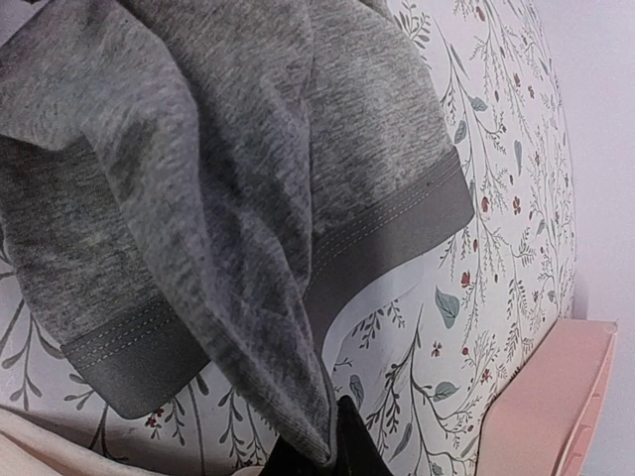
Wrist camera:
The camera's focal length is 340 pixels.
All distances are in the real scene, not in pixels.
pixel (472, 297)–pixel (543, 131) distance: 22.7 centimetres
camera-to-pixel (411, 375) distance: 17.7 centimetres
farther item, pixel (288, 351) vs pixel (543, 131): pixel (543, 131)
